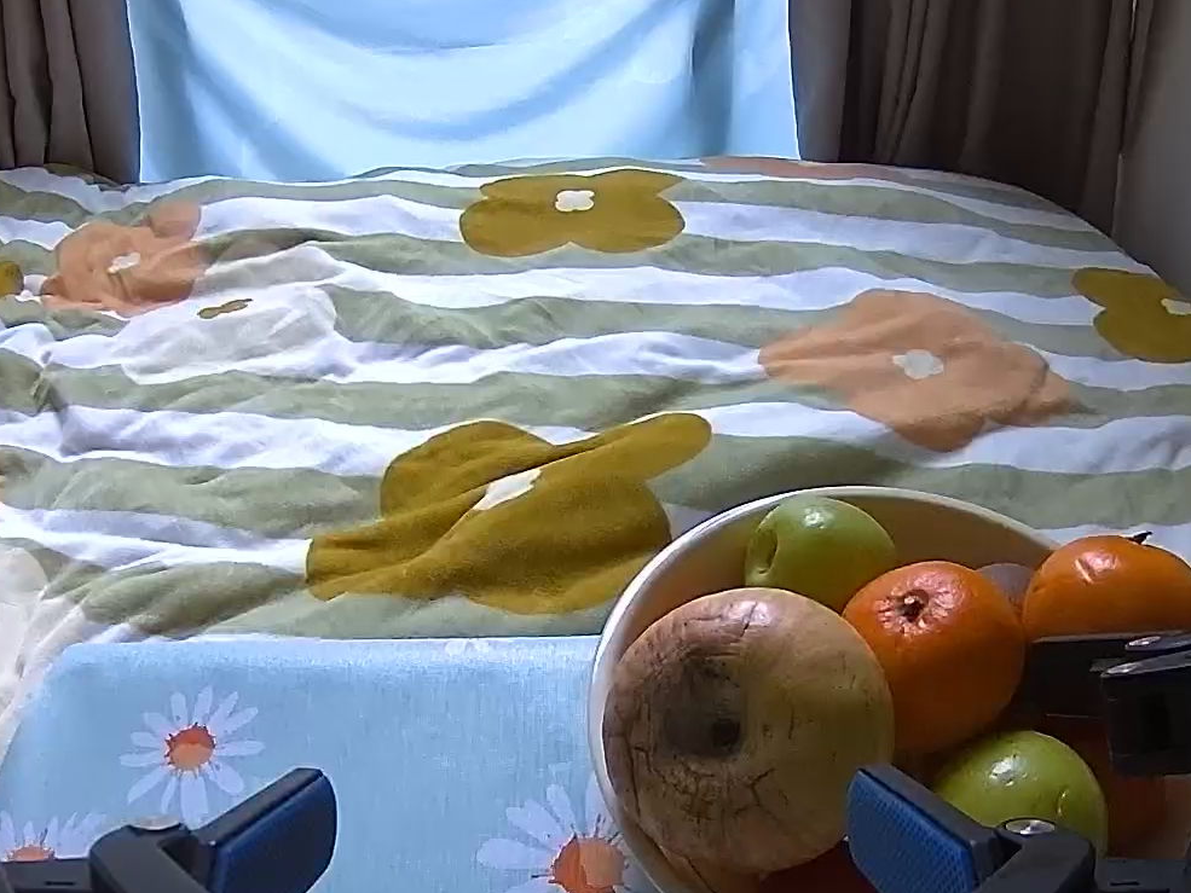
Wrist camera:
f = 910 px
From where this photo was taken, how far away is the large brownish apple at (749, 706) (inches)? 7.9 in.
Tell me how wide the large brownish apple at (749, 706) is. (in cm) 7.0 cm.
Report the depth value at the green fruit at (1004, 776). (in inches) 8.4 in.
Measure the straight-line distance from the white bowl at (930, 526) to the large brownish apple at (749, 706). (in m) 0.156 m.
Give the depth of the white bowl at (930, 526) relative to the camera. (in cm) 31.9 cm.
